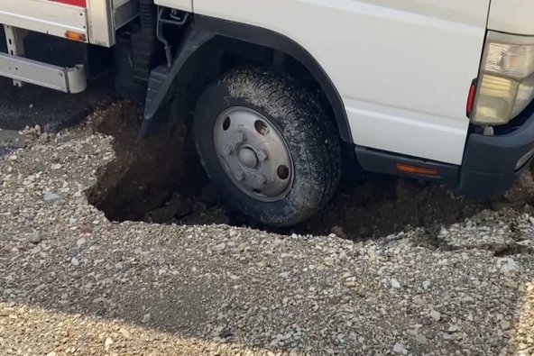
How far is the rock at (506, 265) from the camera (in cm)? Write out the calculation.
Edge pixels: (496, 266), (519, 266)
Actual size ≈ 12.1 cm
Size in the image = 519 - 496 = 23 px
Focal length ≈ 720 px
Depth = focal length * actual size / size in the image = 720 * 12.1 / 23 = 378.8 cm
